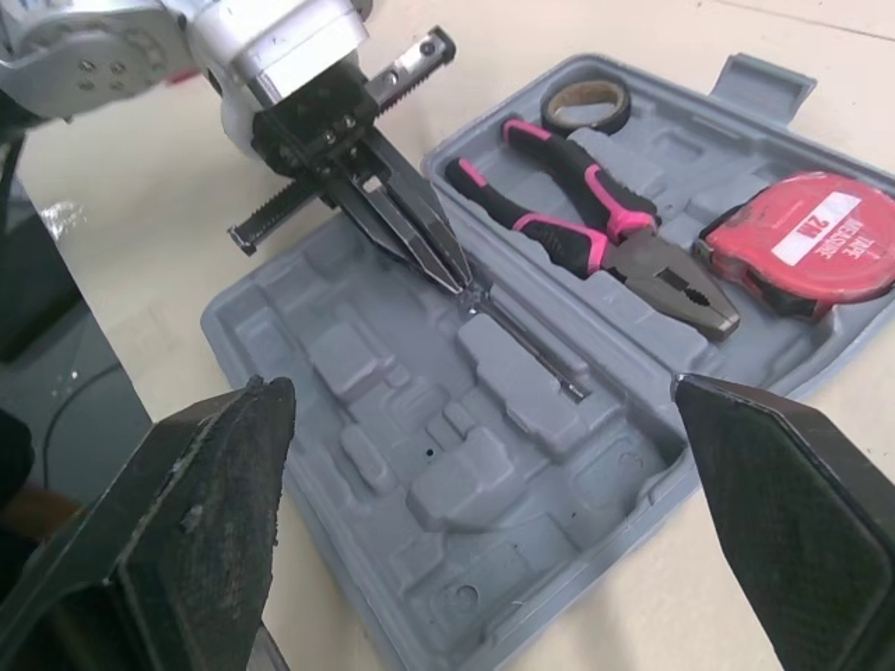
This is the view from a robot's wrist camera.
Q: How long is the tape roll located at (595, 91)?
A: 4.4cm
